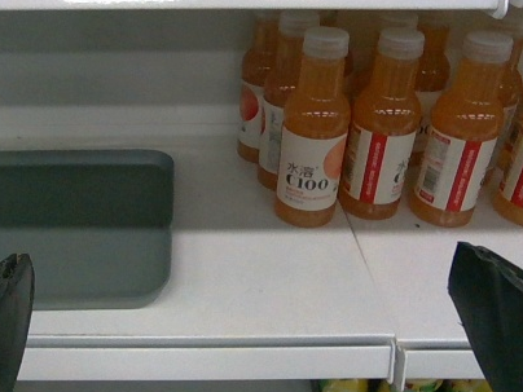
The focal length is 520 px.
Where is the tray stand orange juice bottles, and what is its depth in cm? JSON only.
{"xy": [312, 142], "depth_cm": 49.5}
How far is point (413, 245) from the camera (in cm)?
51.5
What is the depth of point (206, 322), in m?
0.424
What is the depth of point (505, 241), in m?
0.521
